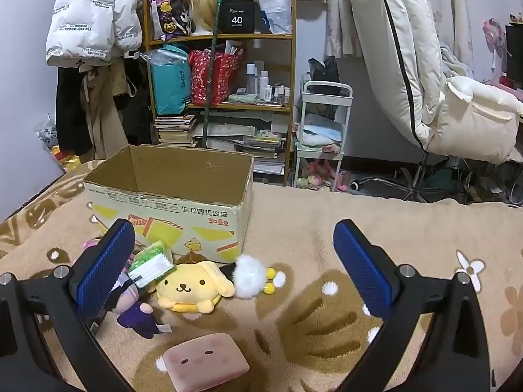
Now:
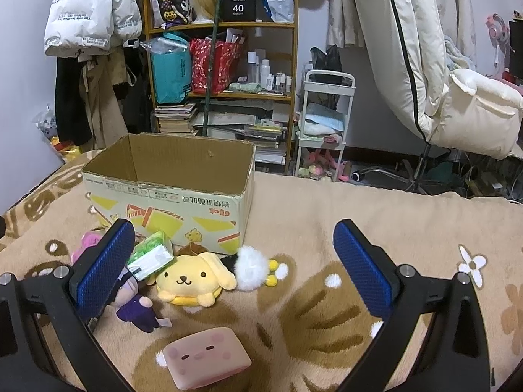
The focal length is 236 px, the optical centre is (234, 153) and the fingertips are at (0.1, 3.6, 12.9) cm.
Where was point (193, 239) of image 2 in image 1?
[193, 249]
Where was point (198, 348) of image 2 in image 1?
[197, 352]
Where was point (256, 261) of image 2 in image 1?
[255, 269]
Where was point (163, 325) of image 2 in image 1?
[163, 330]
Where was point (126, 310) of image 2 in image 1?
[127, 316]
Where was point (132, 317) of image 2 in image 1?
[133, 323]
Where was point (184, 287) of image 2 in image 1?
[183, 294]
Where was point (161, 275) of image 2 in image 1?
[161, 283]
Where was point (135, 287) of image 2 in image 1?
[136, 293]
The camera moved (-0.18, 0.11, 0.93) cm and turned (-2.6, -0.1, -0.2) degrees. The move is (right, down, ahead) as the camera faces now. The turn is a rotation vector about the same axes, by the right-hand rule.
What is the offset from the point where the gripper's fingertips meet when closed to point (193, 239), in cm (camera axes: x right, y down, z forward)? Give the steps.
In image 1: (193, 249)
Lens distortion: small
With the camera's turn undone = (193, 249) rotated by (2.6, 0.1, 0.2) degrees = (194, 237)
Shift in y = 237 − 239 = -2 px, too small to triangulate
Estimated depth ≈ 31.2 cm
Right of the camera ≈ -5.7 cm
Down from the camera ≈ 12.2 cm
Offset = (right, down, depth) − fingertips = (-5.7, 12.2, 31.2) − (0.1, 3.6, 12.9) = (-5.8, 8.6, 18.3) cm
Between the fingers? no
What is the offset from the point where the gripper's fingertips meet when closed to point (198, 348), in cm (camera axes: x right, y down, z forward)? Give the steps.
In image 1: (197, 352)
Lens distortion: too large to triangulate
Estimated depth ≈ 16.1 cm
Right of the camera ≈ -3.4 cm
Down from the camera ≈ 18.1 cm
Offset = (right, down, depth) − fingertips = (-3.4, 18.1, 16.1) − (0.1, 3.6, 12.9) = (-3.5, 14.5, 3.2) cm
Between the fingers? no
